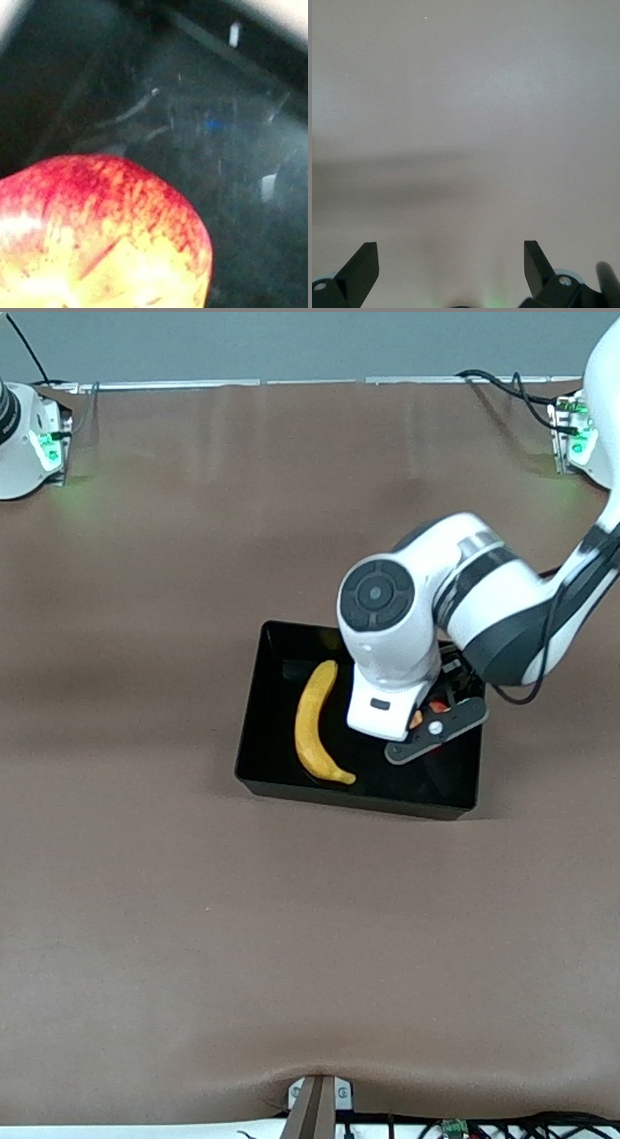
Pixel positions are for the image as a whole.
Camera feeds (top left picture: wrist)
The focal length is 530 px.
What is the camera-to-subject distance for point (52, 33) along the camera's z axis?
212 millimetres

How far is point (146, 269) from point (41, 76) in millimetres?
139

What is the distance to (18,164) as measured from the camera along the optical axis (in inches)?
11.02

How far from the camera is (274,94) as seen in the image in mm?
265

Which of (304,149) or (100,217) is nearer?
(100,217)

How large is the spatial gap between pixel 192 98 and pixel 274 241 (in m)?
0.084

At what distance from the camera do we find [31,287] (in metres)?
0.112

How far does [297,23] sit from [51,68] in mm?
123

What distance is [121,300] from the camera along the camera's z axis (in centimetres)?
11.3

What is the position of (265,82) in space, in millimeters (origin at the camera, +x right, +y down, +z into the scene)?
(54, -36, 265)

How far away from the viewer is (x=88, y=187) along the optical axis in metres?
0.119

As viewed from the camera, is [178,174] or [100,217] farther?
[178,174]

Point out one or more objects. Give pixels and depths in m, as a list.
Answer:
- red-and-yellow apple (71, 299): 0.112 m
- box floor (212, 107): 0.271 m

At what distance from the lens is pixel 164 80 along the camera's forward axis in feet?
0.896

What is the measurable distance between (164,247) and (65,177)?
0.028m

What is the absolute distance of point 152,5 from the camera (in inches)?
10.61

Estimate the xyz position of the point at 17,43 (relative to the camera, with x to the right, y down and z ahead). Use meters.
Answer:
(-0.050, -0.040, 0.189)
